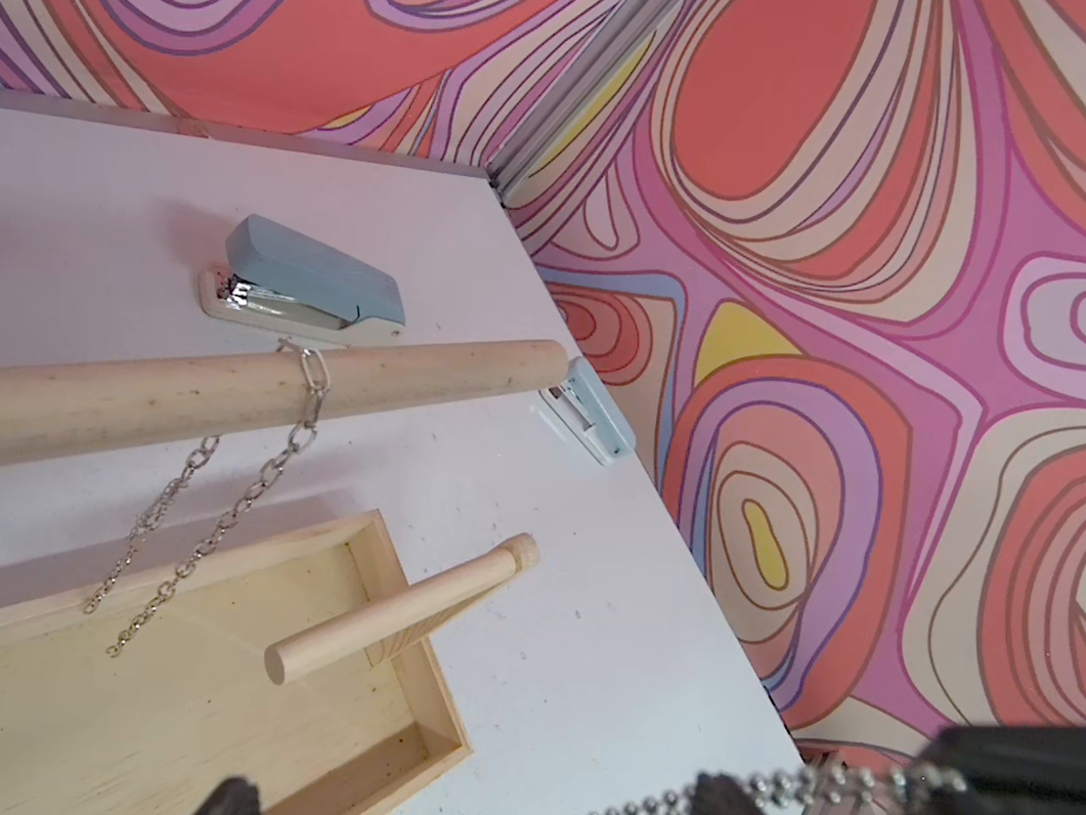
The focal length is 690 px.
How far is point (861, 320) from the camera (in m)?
0.650
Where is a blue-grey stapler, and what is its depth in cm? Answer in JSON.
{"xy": [301, 291], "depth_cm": 48.2}
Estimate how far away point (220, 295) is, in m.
0.472
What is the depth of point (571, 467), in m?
0.662
